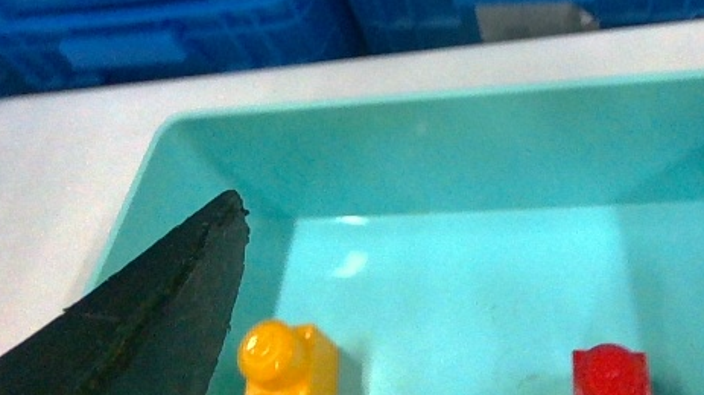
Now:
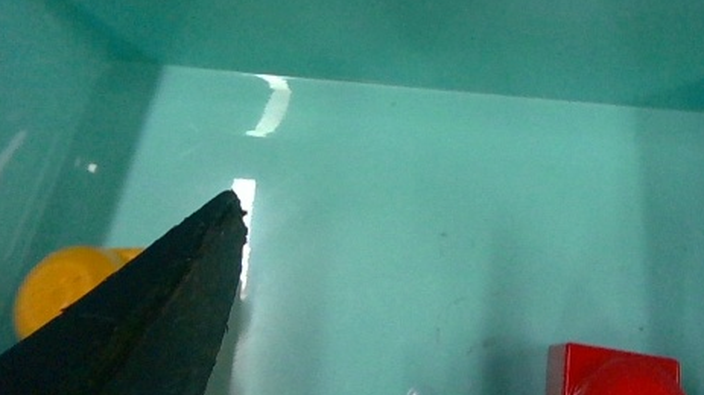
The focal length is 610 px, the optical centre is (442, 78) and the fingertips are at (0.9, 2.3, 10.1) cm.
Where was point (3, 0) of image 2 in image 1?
[212, 185]
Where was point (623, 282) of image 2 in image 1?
[620, 324]
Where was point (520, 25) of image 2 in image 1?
[526, 159]
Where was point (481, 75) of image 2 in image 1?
[507, 197]
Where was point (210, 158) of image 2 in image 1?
[332, 276]
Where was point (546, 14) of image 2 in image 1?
[540, 150]
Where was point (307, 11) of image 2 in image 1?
[388, 171]
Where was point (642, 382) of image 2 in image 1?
[614, 357]
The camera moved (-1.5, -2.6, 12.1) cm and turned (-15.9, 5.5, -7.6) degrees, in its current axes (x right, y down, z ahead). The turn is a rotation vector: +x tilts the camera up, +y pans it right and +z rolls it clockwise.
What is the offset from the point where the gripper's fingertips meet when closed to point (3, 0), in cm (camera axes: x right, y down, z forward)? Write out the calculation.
Match in image 1: (212, 185)
Lens distortion: small
Corrected for the turn = (212, 185) rotated by (15.9, -5.5, 7.6) degrees = (142, -21)
Shift in x = 142 - 3 = 139 px
Pixels from centre = 142 - 442 = -300 px
Depth = (focal length * move right - pixels from centre * move ahead) / shift = (610 * (-1.5) - (-300) * 12.1) / 139 = (-915 - (-3630)) / 139 = 2715 / 139 = 19.5 cm
Right of the camera = (x - centre x) * depth / focal length = (3 - 442) * 19.5 / 610 = -14.0 cm
Down from the camera = (y - centre y) * depth / focal length = (0 - 78) * 19.5 / 610 = -2.5 cm
Offset = (right, down, depth) - fingertips = (-14.0, -2.5, 19.5) - (0.9, 2.3, 10.1) = (-14.9, -4.8, 9.4) cm
Between the fingers? no
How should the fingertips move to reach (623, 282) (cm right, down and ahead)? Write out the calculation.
Match in image 1: (620, 324)
Lens distortion: small
Corrected for the turn = (620, 324) rotated by (15.9, -5.5, 7.6) degrees = (528, 156)
Shift in y = 156 - 282 = -126 px
Pixels from centre = 156 - 78 = 78 px
Depth = (focal length * move down - pixels from centre * move ahead) / shift = (610 * (-2.6) - 78 * 12.1) / (-126) = (-1586 - 943.8) / (-126) = -2529.8 / (-126) = 20.1 cm
Right of the camera = (x - centre x) * depth / focal length = (623 - 442) * 20.1 / 610 = 6.0 cm
Down from the camera = (y - centre y) * depth / focal length = (282 - 78) * 20.1 / 610 = 6.7 cm
Offset = (right, down, depth) - fingertips = (6.0, 6.7, 20.1) - (0.9, 2.3, 10.1) = (5.1, 4.4, 10.0) cm
Between the fingers? no
